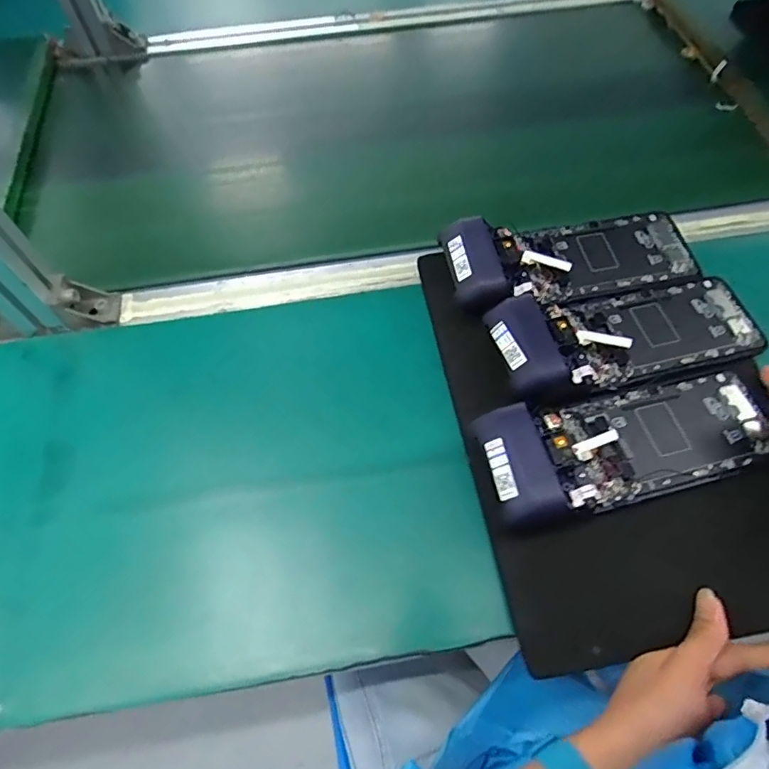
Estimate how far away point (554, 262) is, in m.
0.42
